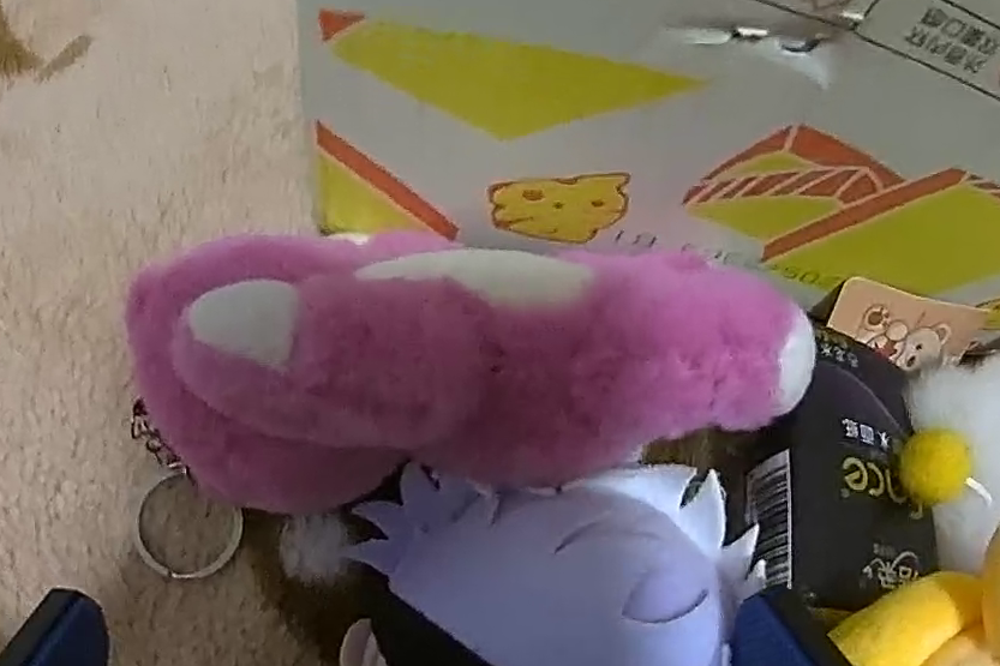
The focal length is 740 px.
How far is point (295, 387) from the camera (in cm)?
9.9
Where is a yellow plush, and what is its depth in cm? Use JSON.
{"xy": [968, 648], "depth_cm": 8.5}
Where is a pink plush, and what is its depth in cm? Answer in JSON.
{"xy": [294, 366], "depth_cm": 9.9}
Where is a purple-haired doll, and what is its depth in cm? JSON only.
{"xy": [540, 648], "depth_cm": 10.3}
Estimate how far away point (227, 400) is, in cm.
10.2
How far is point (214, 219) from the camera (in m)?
0.174
